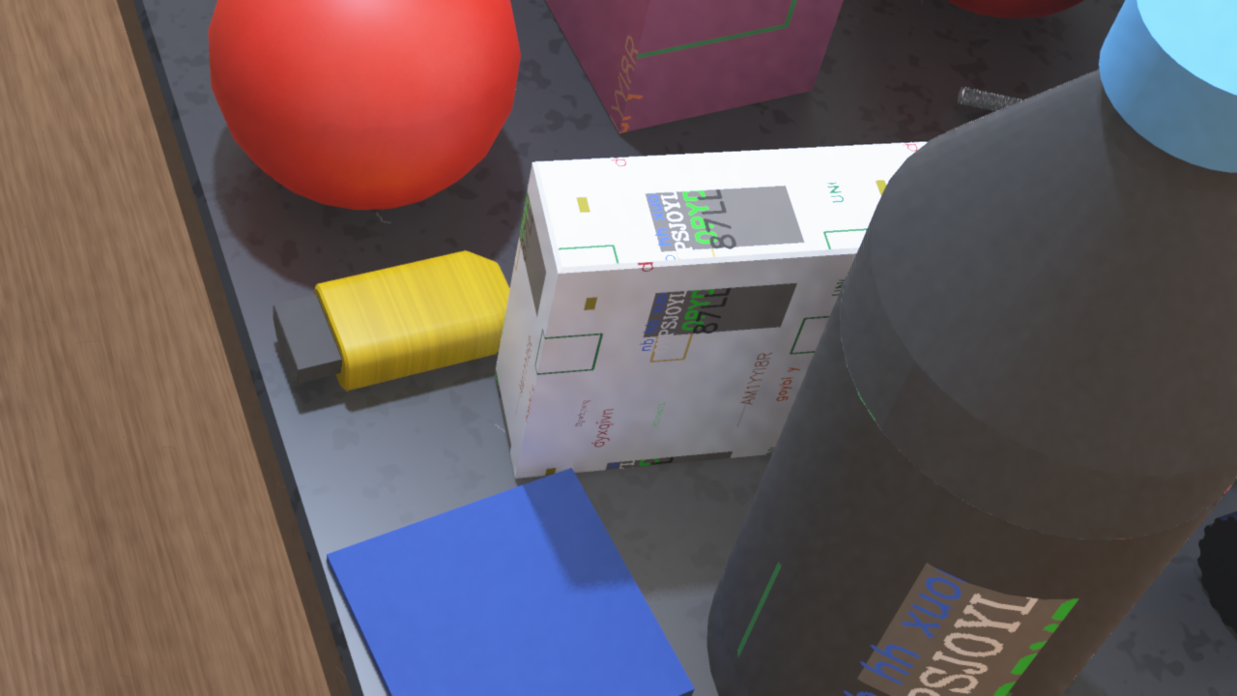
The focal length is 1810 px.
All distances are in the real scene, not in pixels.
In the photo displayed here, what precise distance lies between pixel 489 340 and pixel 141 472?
839 mm

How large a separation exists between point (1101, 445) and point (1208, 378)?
0.02 meters

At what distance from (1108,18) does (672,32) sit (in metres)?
0.15

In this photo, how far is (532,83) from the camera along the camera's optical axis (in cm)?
46.3

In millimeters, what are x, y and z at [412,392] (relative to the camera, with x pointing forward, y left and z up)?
(401, 46, -10)

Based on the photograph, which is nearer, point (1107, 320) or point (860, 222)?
point (1107, 320)

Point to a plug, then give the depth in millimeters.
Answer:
[394, 321], 394 millimeters

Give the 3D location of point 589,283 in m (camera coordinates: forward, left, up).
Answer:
(0.339, 0.005, 0.012)

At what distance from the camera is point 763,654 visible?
34.3cm

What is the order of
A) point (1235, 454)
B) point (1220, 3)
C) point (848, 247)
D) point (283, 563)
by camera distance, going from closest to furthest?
point (1220, 3), point (1235, 454), point (848, 247), point (283, 563)

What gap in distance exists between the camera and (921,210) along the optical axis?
0.27 meters

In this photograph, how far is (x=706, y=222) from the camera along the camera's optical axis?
34.6 cm

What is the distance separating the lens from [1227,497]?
42.0 centimetres

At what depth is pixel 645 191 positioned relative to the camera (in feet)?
1.14

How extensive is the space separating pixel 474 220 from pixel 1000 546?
19.1cm

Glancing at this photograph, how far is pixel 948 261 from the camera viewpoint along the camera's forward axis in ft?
0.86

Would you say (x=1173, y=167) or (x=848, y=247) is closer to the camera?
(x=1173, y=167)

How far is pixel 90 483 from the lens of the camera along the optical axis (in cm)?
117.6
